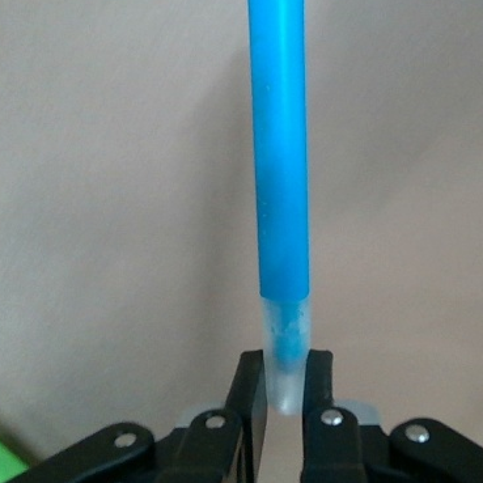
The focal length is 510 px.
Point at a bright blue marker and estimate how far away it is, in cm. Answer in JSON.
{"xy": [280, 168], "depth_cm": 13.2}
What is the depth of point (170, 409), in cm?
24.6
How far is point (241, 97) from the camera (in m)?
0.23
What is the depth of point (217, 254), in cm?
23.8
